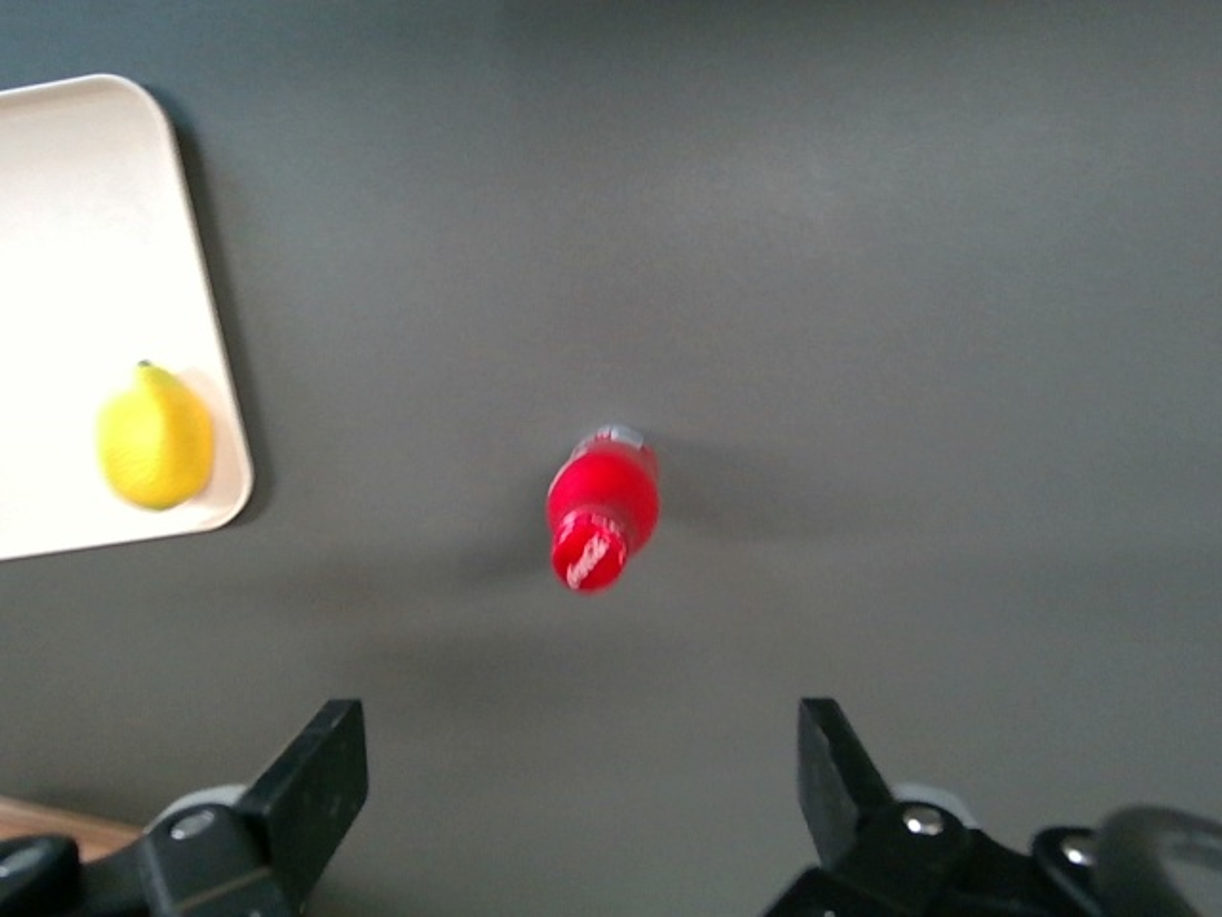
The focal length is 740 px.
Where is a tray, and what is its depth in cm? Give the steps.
Position in the image: (104, 277)
Edge pixels: (126, 79), (126, 541)
Apparent span = 541 - 79 = 462 px
Real span ≈ 27.0 cm
Distance = focal length * real span / apparent span = 740 * 27.0 / 462 = 43.2 cm
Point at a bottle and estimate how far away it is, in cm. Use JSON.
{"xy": [604, 501], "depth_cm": 28.7}
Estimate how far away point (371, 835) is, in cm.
48.0
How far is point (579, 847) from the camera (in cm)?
47.6
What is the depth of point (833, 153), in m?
0.406
